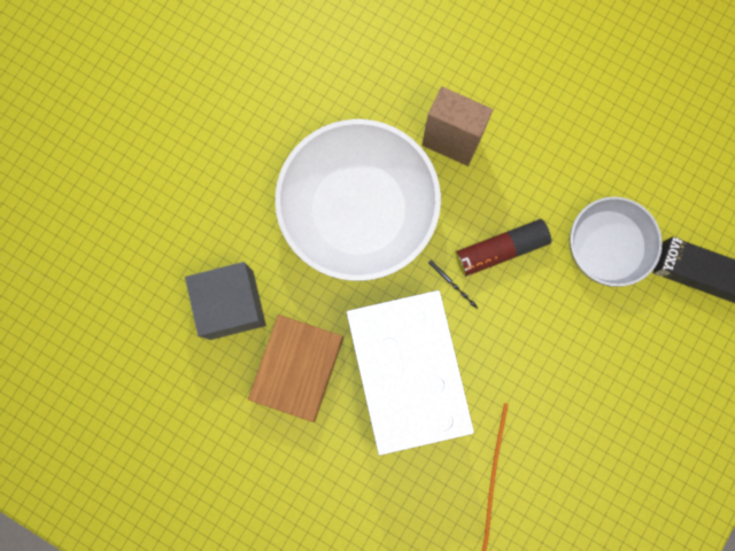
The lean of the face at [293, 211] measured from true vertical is 38°.
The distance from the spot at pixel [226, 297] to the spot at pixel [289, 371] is 7.0 cm.
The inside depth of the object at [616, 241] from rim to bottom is 1.8 cm.
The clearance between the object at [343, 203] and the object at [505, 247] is 2.7 cm.
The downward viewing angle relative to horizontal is 81°.
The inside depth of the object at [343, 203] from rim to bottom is 3.1 cm.
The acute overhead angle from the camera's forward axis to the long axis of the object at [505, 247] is 71°.
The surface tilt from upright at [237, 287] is 90°.
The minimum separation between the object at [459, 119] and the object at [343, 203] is 1.2 cm.
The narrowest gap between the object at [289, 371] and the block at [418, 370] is 0.7 cm.
